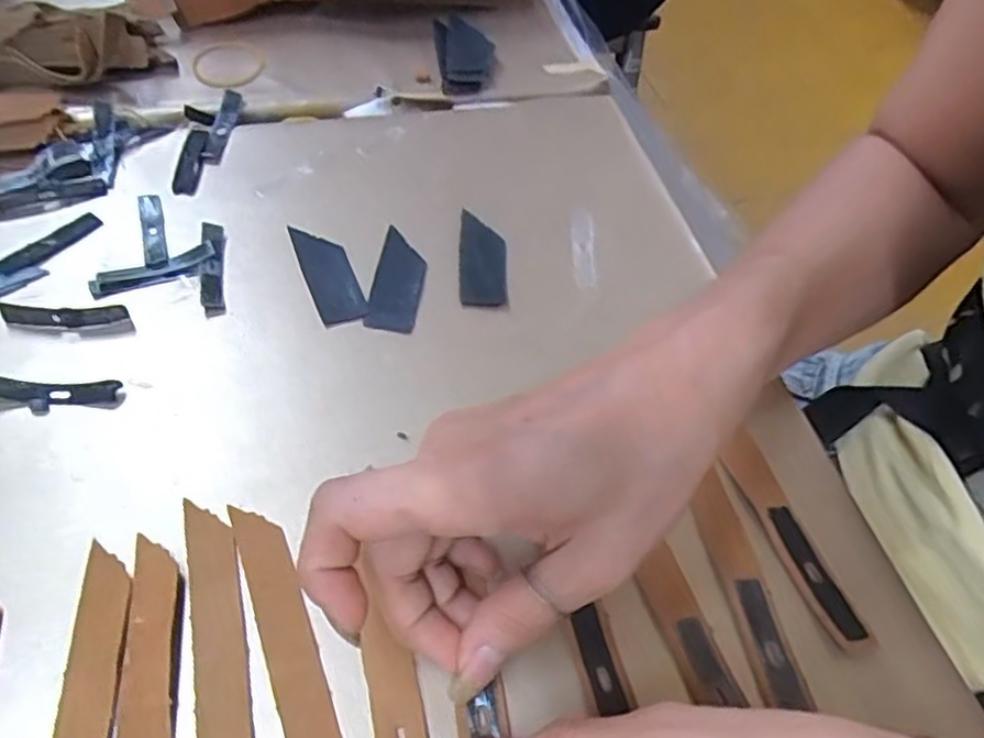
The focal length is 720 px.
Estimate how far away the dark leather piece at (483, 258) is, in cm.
35.3
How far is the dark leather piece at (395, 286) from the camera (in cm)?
34.0
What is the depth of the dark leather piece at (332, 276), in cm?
34.1
